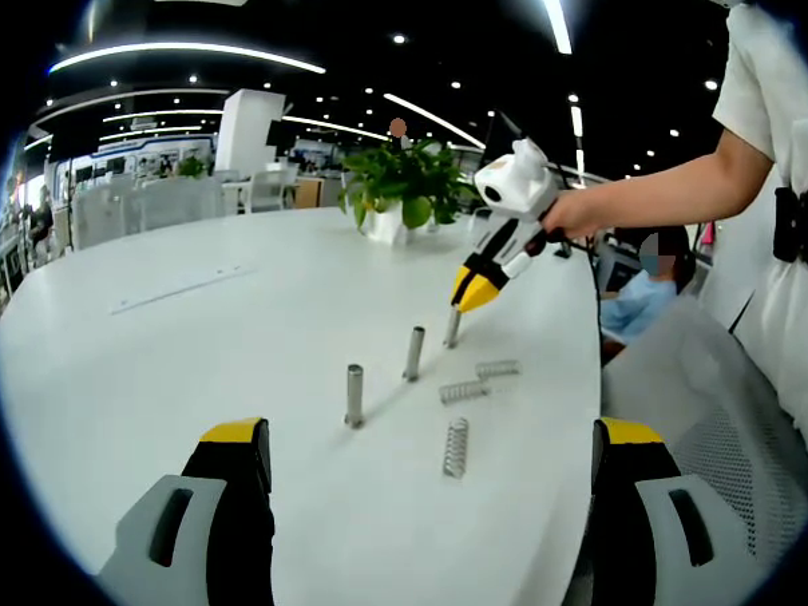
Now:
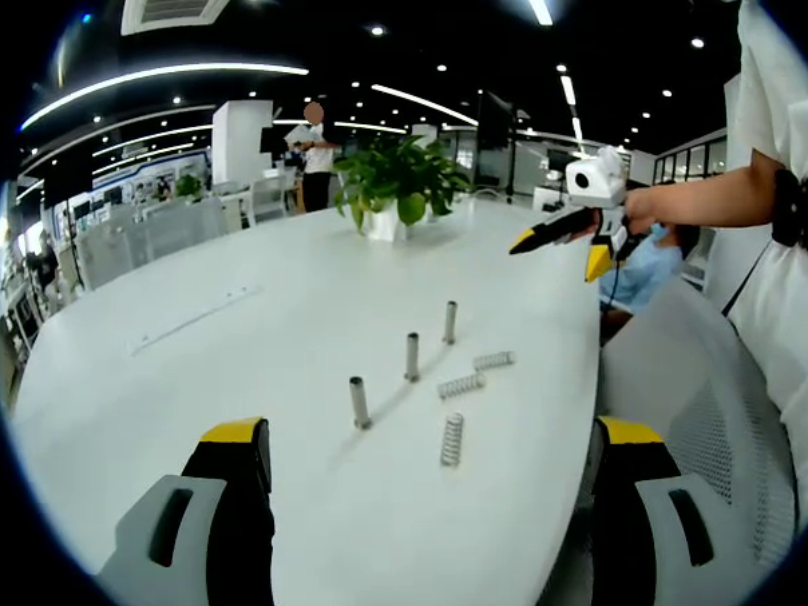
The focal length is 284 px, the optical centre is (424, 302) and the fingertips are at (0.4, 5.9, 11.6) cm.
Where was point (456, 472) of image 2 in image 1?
[459, 482]
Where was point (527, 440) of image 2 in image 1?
[535, 453]
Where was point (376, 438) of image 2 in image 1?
[371, 437]
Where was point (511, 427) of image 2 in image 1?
[518, 438]
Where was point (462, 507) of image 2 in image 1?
[467, 522]
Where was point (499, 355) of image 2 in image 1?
[504, 363]
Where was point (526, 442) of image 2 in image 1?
[534, 454]
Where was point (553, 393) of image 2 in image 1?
[559, 406]
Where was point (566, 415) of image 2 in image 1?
[573, 428]
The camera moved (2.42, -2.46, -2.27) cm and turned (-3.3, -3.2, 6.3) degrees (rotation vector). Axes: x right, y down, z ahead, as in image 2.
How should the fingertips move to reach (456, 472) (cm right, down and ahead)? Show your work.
Same point in image 1: (459, 482)
Lens distortion: too large to triangulate
Depth ≈ 20.6 cm
Right of the camera ≈ 2.6 cm
Down from the camera ≈ 14.3 cm
From the fingertips = (right, down, depth) - fingertips = (2.6, 14.3, 20.6) - (0.4, 5.9, 11.6) = (2.2, 8.4, 9.0) cm
Between the fingers? no
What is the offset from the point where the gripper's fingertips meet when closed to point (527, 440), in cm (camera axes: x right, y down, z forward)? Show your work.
Same point in image 1: (535, 453)
Lens distortion: too large to triangulate
Depth ≈ 23.4 cm
Right of the camera ≈ 9.8 cm
Down from the camera ≈ 13.2 cm
From the fingertips = (right, down, depth) - fingertips = (9.8, 13.2, 23.4) - (0.4, 5.9, 11.6) = (9.4, 7.3, 11.8) cm
Between the fingers? no
